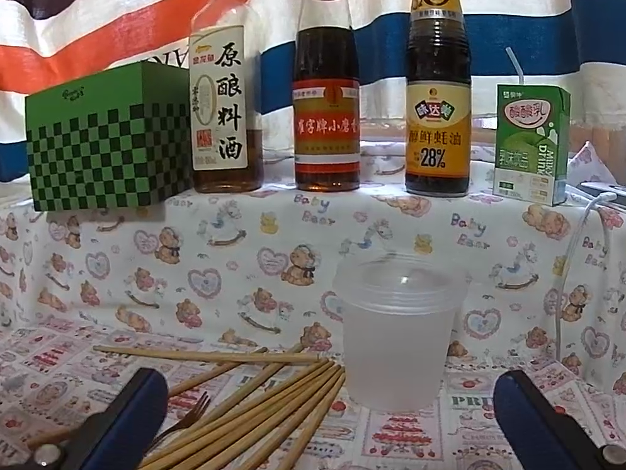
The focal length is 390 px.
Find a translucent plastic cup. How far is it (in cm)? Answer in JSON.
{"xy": [397, 331], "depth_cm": 24.1}
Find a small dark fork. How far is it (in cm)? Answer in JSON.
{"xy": [184, 423], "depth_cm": 25.0}
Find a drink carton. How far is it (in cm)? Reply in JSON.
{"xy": [530, 143], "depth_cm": 30.0}
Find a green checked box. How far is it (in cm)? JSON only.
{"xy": [102, 143], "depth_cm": 30.0}
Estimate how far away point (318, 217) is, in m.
0.322
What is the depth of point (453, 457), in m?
0.221
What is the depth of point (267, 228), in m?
0.329
